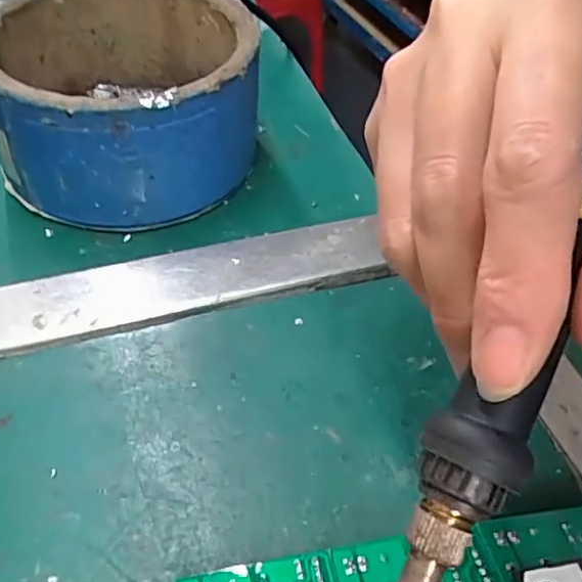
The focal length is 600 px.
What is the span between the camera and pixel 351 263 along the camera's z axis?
257mm

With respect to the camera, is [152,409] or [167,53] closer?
[152,409]

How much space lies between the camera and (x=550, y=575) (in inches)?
6.27

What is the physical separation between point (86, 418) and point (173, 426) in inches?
1.21

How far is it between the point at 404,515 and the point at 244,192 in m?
0.163

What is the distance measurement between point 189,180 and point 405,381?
0.120m

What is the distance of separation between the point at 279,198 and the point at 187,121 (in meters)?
0.066

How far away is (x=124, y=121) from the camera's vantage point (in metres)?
0.221

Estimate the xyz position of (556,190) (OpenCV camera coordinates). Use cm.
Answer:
(5.0, -1.9, 11.6)

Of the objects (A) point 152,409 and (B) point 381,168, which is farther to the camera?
(A) point 152,409

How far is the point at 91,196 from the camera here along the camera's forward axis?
9.67 inches

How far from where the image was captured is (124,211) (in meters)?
0.252

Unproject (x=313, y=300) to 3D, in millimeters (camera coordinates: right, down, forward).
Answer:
(9, 4, 247)

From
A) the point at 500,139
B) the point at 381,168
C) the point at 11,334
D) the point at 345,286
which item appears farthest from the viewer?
the point at 345,286

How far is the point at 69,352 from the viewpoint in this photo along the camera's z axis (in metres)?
0.222

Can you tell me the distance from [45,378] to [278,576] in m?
0.111

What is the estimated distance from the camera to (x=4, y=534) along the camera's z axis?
0.181 m

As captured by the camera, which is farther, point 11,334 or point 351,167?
point 351,167

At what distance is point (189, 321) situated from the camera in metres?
0.235

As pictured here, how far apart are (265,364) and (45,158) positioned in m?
0.119

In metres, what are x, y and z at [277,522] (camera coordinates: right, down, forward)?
(-0.004, 0.073, 0.189)

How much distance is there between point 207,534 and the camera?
0.604 feet

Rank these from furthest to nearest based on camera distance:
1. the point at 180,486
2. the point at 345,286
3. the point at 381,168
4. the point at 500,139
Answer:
1. the point at 345,286
2. the point at 180,486
3. the point at 381,168
4. the point at 500,139
